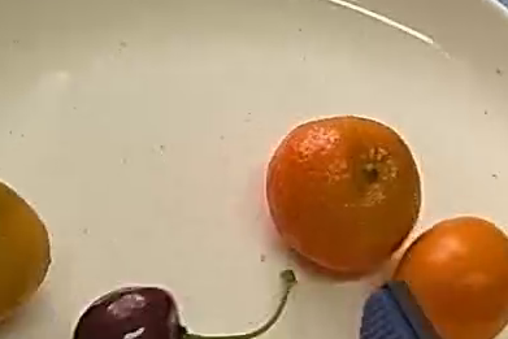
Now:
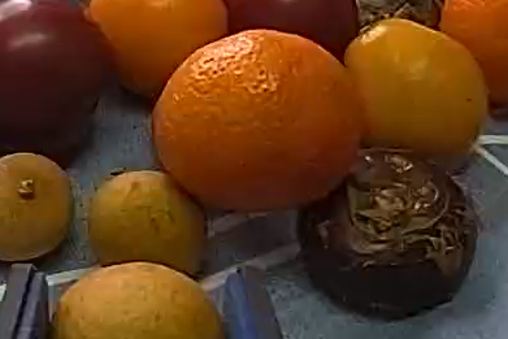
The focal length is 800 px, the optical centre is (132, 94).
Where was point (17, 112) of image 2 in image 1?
out of view
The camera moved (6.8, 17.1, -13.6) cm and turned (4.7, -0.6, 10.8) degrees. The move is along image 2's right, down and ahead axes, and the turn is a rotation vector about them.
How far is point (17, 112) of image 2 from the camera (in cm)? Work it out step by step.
Match in image 1: out of view, so can't triangulate
Depth by eye ≈ 19.1 cm
